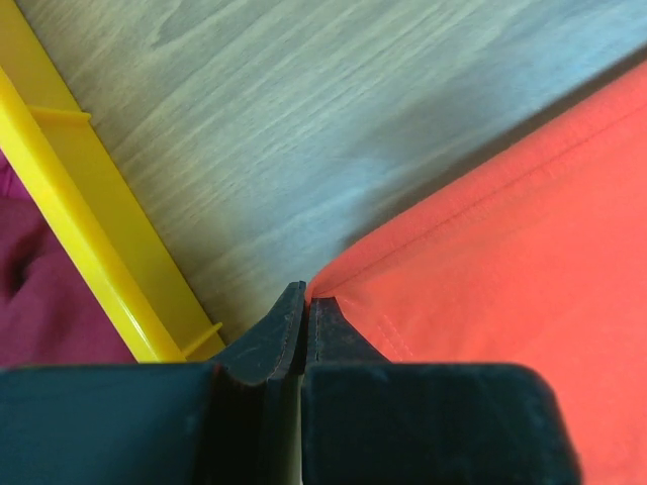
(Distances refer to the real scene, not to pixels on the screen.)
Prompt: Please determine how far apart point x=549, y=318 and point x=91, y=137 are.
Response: Close to 23.6 centimetres.

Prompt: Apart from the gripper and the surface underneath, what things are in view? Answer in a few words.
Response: Red cloth, yellow bin, maroon cloth

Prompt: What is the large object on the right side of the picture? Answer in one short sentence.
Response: It is a piece of red fabric with a stitched edge.

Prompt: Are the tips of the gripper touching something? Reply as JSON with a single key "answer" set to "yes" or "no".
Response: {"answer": "yes"}

